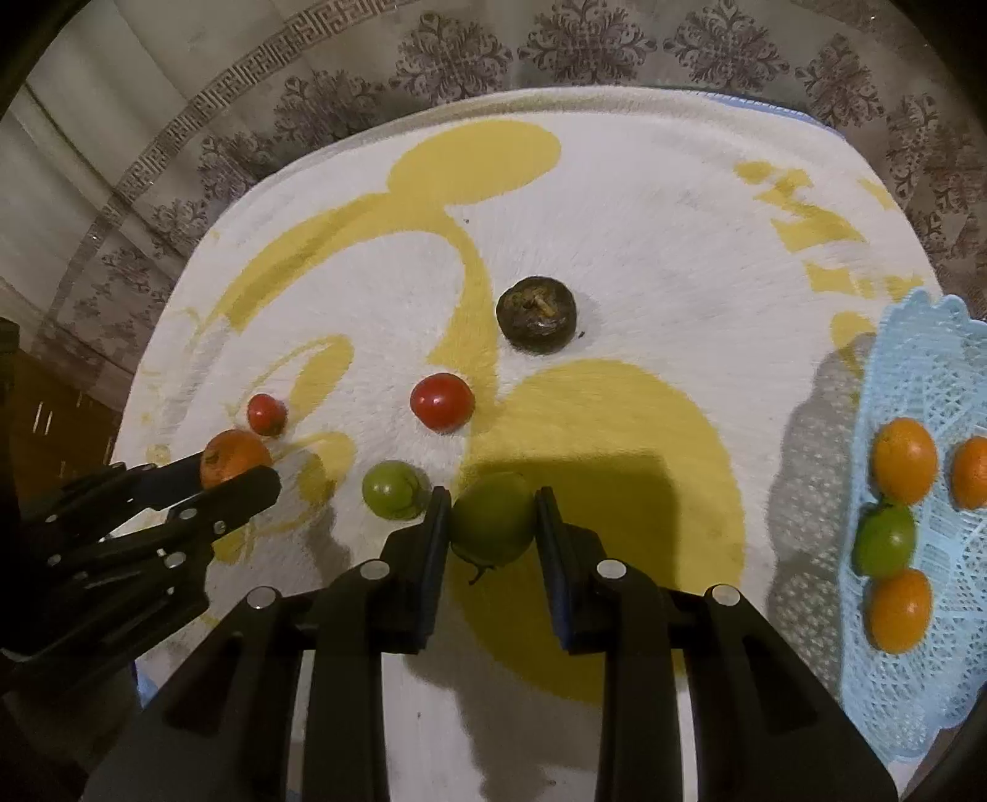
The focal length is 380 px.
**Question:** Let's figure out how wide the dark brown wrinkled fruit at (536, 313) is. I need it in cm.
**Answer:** About 3.9cm, judging by the image.

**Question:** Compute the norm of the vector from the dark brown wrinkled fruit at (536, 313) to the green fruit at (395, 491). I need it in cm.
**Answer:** Approximately 10.1cm.

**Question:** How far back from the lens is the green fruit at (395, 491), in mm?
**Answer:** The depth is 157mm.

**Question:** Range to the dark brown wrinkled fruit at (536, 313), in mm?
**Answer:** About 169mm from the camera.

